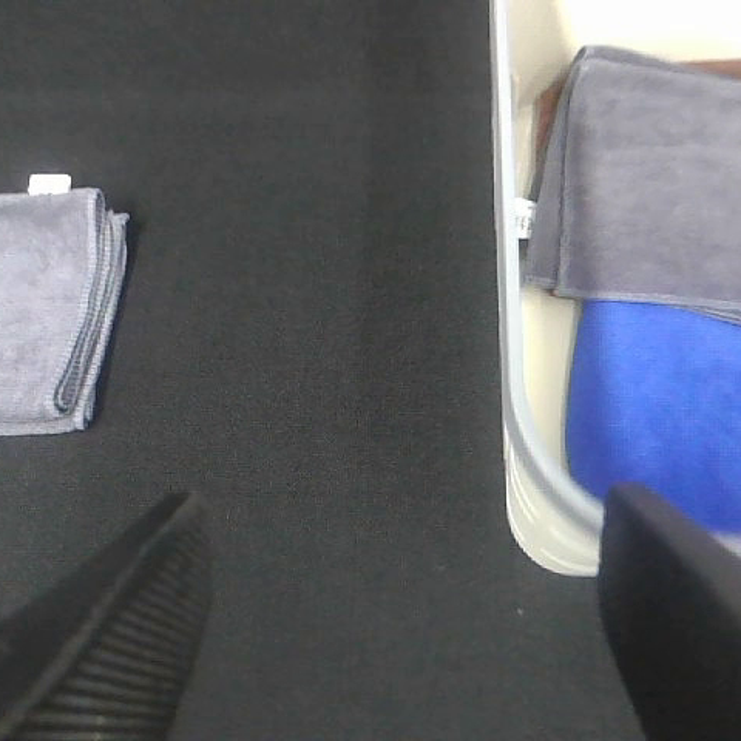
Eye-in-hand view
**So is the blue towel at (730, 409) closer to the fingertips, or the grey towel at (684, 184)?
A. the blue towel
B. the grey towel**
A

